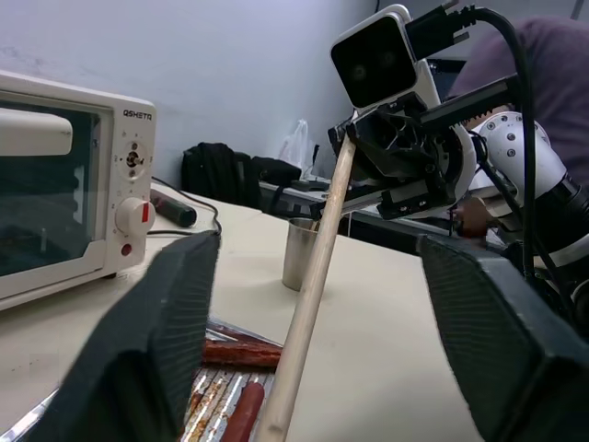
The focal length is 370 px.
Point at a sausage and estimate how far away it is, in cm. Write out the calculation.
Location: (260, 354)
Edges: (241, 366), (243, 343)
Apparent span = sqrt((243 - 241)^2 + (366 - 343)^2) = 23 px
Physical span ≈ 1.8 cm
Distance from the camera = focal length * physical span / apparent span = 370 * 1.8 / 23 = 29.0 cm
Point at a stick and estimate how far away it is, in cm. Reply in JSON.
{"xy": [272, 428], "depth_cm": 8.4}
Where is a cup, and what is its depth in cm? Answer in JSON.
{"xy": [301, 237], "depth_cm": 45.3}
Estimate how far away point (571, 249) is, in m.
0.271
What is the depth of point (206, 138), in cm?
112.2
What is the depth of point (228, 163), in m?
1.199
